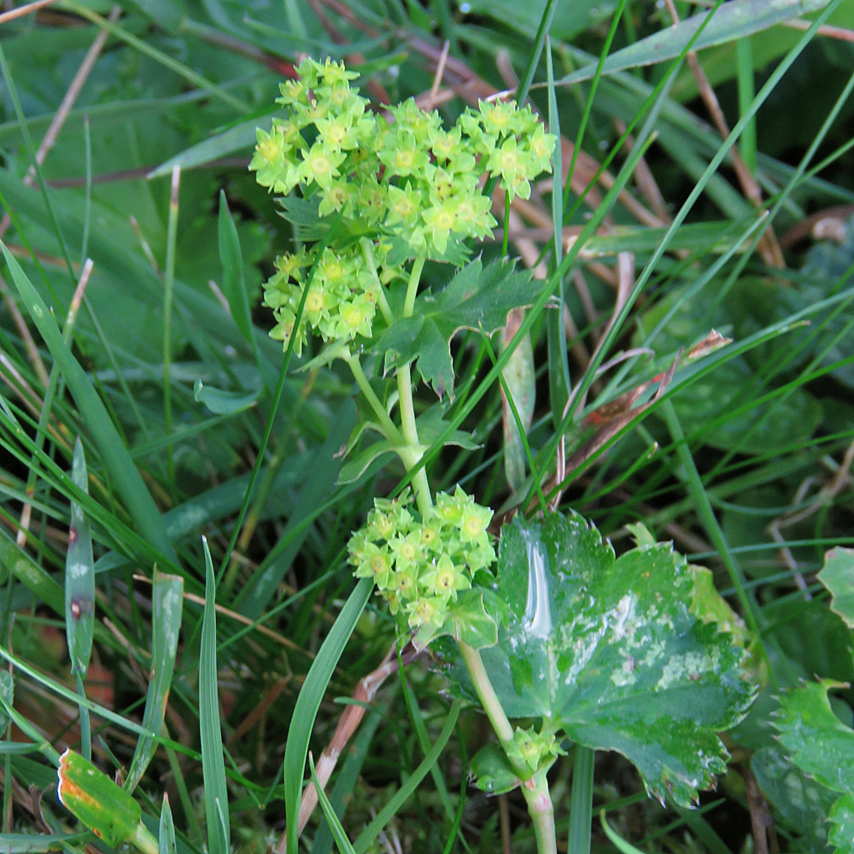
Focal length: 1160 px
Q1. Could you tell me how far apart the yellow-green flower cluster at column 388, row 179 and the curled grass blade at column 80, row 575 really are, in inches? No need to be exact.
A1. 2 inches

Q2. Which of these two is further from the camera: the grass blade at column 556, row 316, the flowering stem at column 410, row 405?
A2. the grass blade

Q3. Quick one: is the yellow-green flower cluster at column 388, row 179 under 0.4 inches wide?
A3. no

